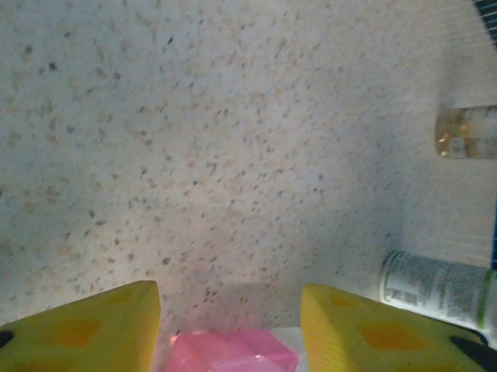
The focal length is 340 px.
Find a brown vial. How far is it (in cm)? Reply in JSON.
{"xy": [469, 132], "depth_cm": 30.6}
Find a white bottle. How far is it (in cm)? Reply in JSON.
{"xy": [439, 289], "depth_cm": 22.9}
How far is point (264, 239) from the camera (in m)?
0.170
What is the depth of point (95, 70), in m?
0.111
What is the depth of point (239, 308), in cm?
16.1
